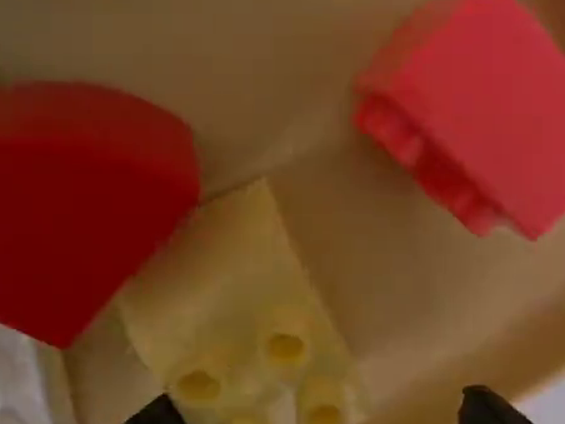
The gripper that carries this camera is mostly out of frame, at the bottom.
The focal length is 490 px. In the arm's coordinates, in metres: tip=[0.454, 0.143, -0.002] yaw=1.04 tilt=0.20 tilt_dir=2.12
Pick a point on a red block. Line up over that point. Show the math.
Red block: pixel (514, 109)
Where the gripper would land: (325, 415)
Gap right in the image ≈ 0.024 m
Gap up in the image ≈ 0.057 m
Image right, in the arm's axes = (cos(yaw), sin(yaw)) = (cos(1.04), sin(1.04)) = (0.506, 0.862)
Image up, in the arm's axes = (-sin(yaw), cos(yaw)) = (-0.862, 0.506)
Move = gap right * image right + gap up * image up = 0.024 * (0.506, 0.862) + 0.057 * (-0.862, 0.506) = (-0.037, 0.050) m
Target = tip + move = (0.454, 0.143) + (-0.037, 0.050) = (0.417, 0.193) m
Distance to move = sqrt((-0.037)^2 + 0.050^2) = 0.062 m
Lined up already (within 0.02 m)? 0.062 >= 0.02, so no
